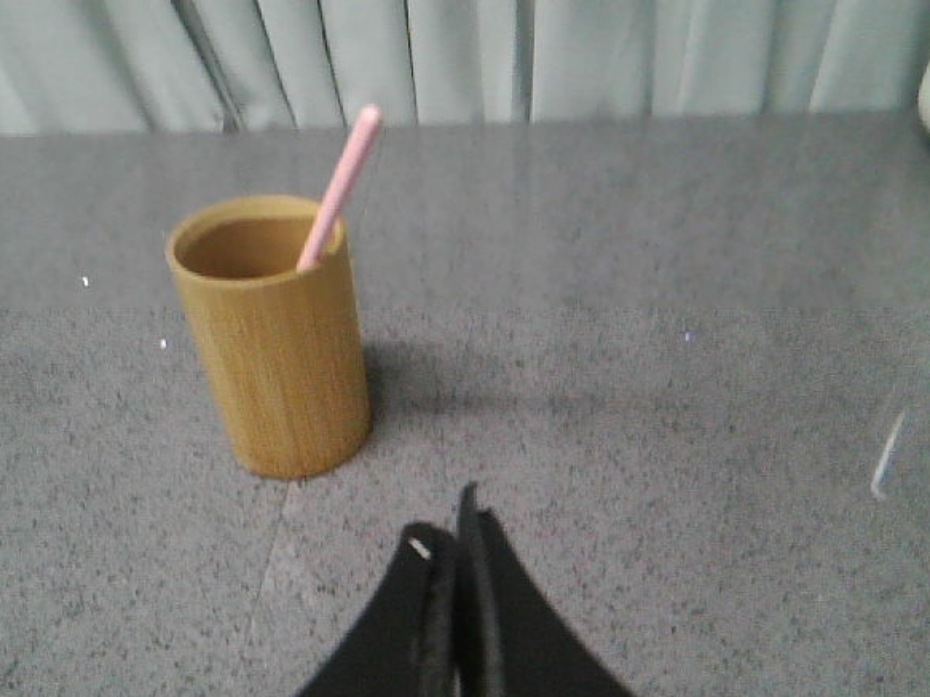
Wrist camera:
Could you tell me how far to the left or right the bamboo cylinder seen at (270, 334) is from the fingers?

Close to 3.1 in to the left.

Could you tell me how far to the left or right the pale pink chopstick seen at (340, 190) is from the fingers?

Close to 1.7 in to the left.

How far to go forward till I'm level with the pale pink chopstick seen at (340, 190)?

Looks like 8.5 in.

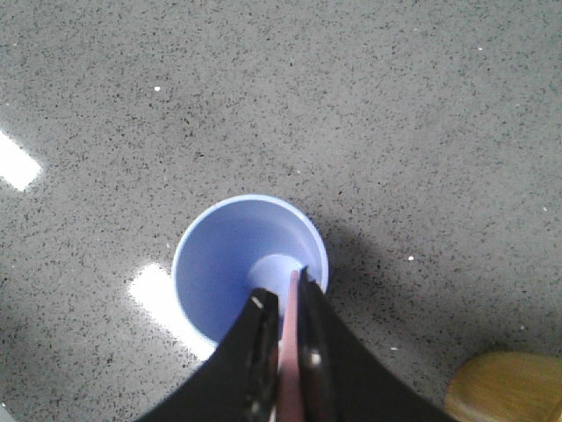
Could you tell me how far to the left or right the cup seen at (228, 265) is from the fingers?

Close to 1.4 in to the left.

How far to go forward till I'm level with the cup seen at (228, 265)?

Looks like 5.8 in.

